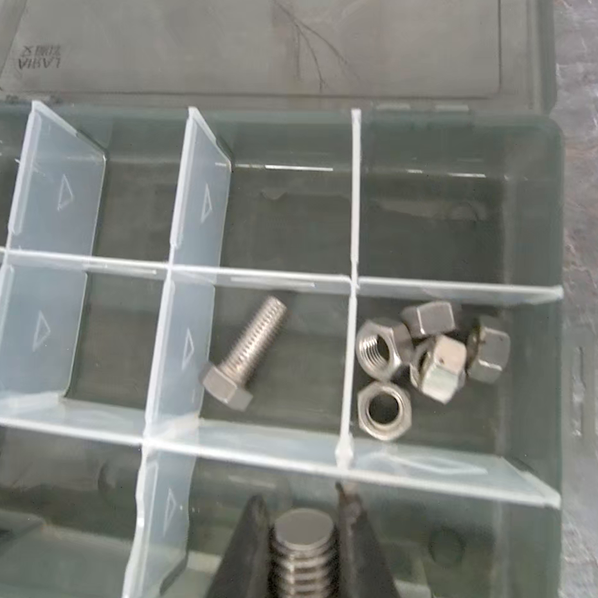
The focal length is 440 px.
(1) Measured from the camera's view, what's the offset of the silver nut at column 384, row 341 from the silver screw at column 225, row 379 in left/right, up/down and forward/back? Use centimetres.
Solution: 7.2 right, then 1.5 up, then 0.4 forward
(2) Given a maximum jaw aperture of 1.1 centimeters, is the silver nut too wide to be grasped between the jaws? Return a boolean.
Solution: True
